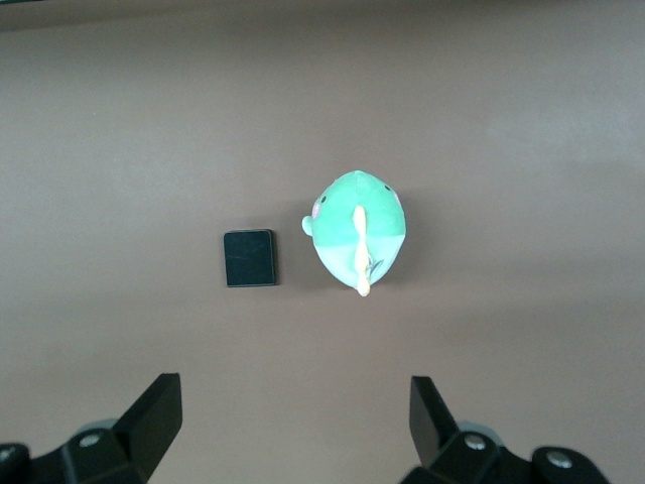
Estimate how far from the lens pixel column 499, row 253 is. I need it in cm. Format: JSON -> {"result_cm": 56.2}
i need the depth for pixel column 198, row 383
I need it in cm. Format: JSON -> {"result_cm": 61.7}
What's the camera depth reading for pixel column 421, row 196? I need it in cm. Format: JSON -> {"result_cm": 56.0}
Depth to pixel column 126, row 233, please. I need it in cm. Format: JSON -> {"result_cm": 59.6}
